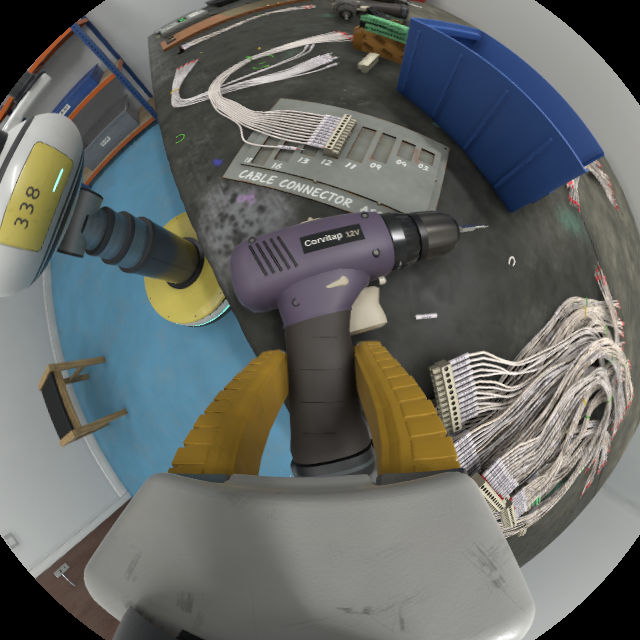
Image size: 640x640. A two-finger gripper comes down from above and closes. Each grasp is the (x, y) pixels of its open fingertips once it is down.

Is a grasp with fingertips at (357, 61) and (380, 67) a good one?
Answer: Yes

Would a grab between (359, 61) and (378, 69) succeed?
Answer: Yes

